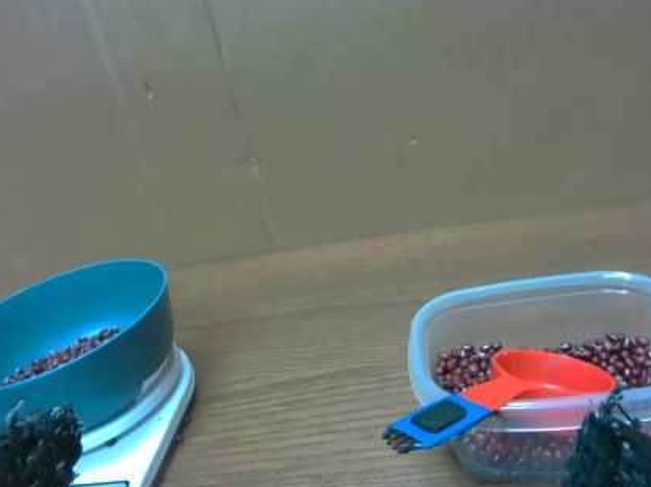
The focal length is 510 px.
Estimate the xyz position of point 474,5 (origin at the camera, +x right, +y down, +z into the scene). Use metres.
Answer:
(0.151, -0.242, 0.516)

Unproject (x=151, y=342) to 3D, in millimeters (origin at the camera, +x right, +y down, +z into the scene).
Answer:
(-120, 68, 351)

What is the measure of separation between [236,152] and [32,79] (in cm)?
25.9

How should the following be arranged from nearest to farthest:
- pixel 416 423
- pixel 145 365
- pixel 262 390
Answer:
pixel 416 423 < pixel 145 365 < pixel 262 390

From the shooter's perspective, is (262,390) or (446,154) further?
(446,154)

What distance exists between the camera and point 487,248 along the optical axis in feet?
1.79

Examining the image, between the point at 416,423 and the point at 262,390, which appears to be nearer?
the point at 416,423

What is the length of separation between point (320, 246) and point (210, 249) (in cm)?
14.9

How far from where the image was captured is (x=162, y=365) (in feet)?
1.21

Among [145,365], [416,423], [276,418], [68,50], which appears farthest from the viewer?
[68,50]

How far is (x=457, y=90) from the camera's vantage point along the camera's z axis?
552mm

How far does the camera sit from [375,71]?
1.822ft

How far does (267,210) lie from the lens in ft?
2.10

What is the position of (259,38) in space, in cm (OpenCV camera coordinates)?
(-7.2, -22.4, 55.7)

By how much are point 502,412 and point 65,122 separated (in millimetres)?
604

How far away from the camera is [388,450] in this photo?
0.33 metres

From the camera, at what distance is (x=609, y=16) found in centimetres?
50.4

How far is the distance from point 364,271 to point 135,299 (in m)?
0.24

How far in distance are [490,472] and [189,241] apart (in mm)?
497

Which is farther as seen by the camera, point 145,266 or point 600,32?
point 600,32

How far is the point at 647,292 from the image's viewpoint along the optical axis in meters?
0.31

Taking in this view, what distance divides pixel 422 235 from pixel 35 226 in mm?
520

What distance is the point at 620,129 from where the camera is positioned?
548mm
